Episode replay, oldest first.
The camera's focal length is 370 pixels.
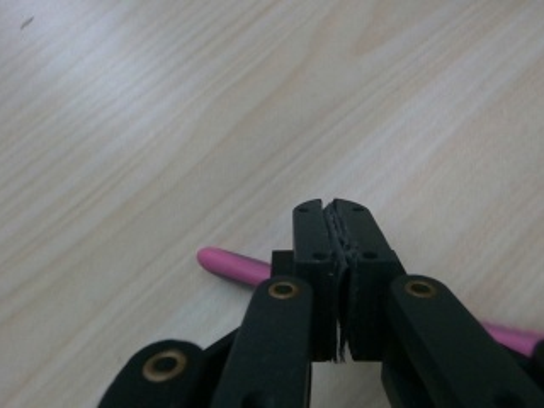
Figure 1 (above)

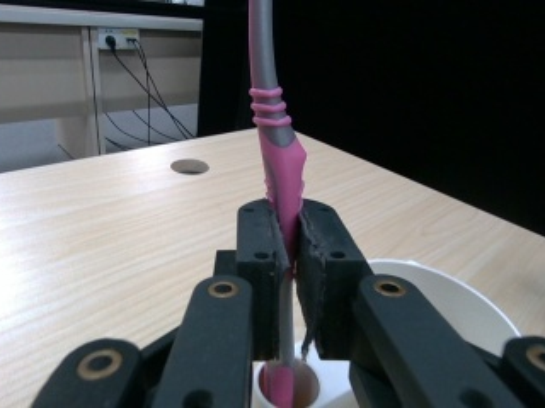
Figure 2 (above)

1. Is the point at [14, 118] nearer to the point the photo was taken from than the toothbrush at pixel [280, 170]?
nope
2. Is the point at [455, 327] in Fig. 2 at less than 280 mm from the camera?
yep
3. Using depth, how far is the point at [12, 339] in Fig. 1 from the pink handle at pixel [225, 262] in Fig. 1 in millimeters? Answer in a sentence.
The point at [12, 339] in Fig. 1 and the pink handle at pixel [225, 262] in Fig. 1 are 87 mm apart.
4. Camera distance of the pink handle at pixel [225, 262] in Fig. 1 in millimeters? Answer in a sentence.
The estimated depth of the pink handle at pixel [225, 262] in Fig. 1 from the camera is 124 mm.
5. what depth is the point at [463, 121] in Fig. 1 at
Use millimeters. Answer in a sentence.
The estimated depth of the point at [463, 121] in Fig. 1 from the camera is 129 mm.
